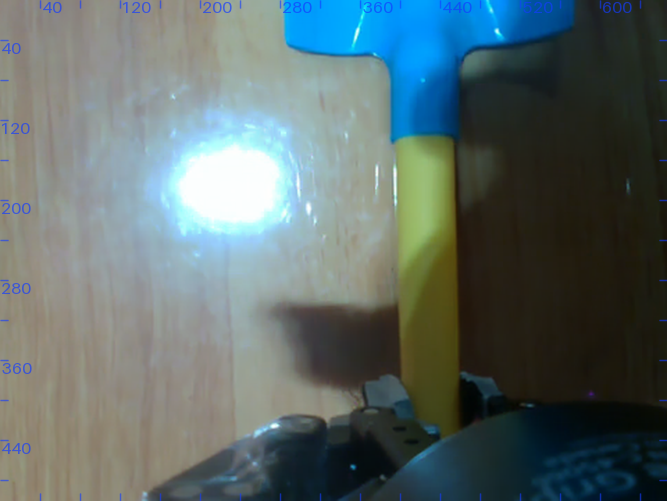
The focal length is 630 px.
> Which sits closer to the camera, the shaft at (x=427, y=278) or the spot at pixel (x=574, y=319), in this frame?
shaft at (x=427, y=278)
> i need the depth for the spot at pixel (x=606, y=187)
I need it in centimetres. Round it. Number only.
24
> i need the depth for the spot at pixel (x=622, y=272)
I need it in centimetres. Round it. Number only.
25
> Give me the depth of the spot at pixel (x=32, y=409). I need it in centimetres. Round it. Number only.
25
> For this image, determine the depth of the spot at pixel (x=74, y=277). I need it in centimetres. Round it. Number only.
25
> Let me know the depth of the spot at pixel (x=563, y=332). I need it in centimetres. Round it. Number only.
25
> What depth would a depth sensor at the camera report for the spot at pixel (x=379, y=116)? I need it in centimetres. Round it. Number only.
24
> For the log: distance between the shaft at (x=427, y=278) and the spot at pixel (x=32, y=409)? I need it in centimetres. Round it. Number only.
17
